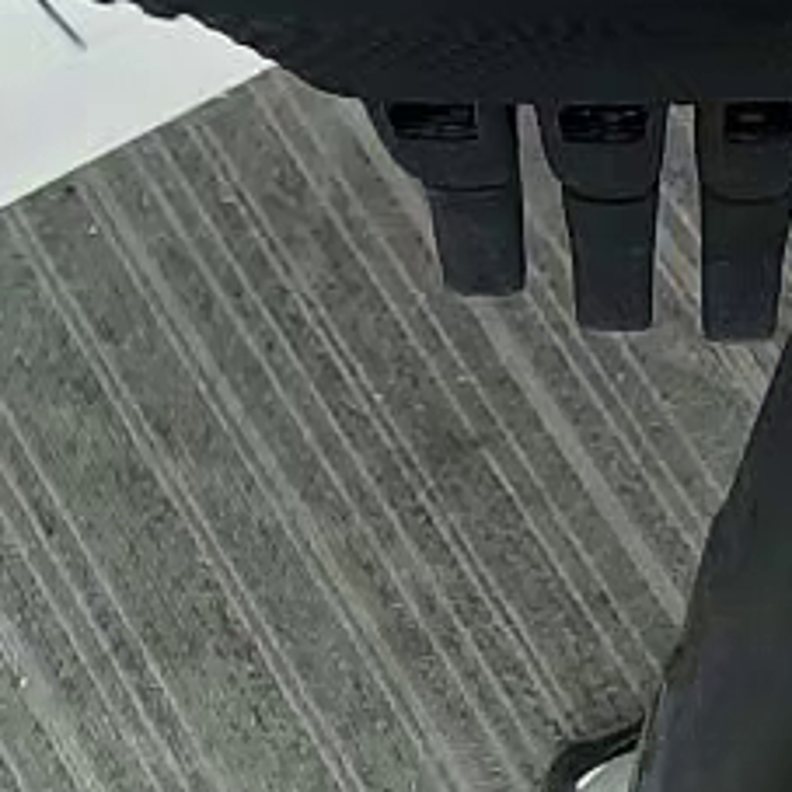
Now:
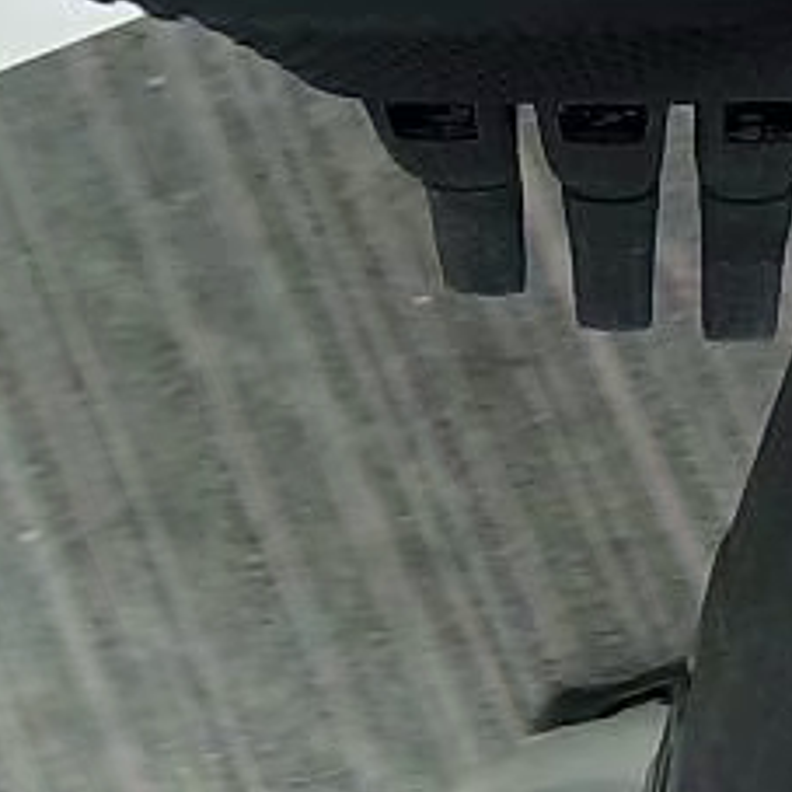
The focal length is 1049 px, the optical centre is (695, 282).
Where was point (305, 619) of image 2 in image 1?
[308, 719]
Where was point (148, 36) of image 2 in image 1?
[80, 182]
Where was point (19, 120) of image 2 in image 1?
out of view
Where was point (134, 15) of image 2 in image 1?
[64, 164]
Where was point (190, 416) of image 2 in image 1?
[169, 541]
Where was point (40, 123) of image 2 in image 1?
out of view
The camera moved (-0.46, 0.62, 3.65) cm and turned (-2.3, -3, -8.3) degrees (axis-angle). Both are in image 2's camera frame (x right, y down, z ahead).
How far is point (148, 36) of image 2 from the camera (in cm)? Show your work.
Match in image 1: (80, 182)
Lens distortion: small
Corrected for the turn = (80, 182) rotated by (2.3, 3, 8.3) degrees = (171, 61)
Disparity in y = 61 - 36 = 25 px
Pixels from centre = 61 - 282 = -221 px
Depth = (focal length * move down - pixels from centre * move ahead) / disparity = (1049 * 0.62 - (-221) * 3.65) / 25 = (650.38 - (-806.65)) / 25 = 1457.03 / 25 = 58.3 cm
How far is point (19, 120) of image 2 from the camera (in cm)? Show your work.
Match in image 1: out of view, so can't triangulate
Depth by eye ≈ 56.3 cm
